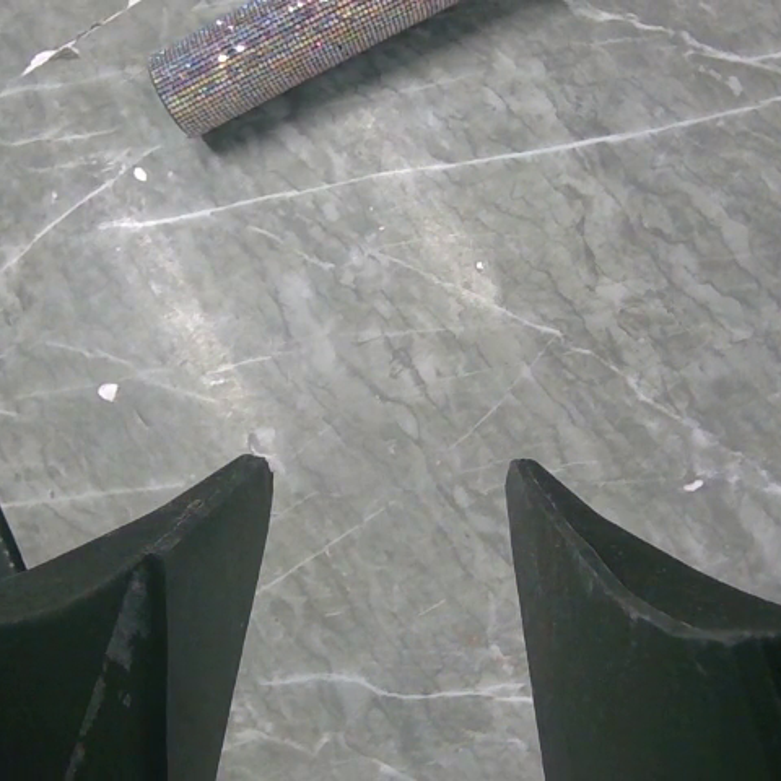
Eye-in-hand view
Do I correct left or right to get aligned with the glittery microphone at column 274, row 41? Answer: Left.
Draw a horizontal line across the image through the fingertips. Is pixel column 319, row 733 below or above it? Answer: Pixel column 319, row 733 appears below the fingertips in the image.
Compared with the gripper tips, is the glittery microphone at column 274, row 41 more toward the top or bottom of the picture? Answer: The glittery microphone at column 274, row 41 is nearer the top of the picture than the gripper tips.
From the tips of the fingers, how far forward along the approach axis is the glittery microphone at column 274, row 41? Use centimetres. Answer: 22.6 centimetres ahead.
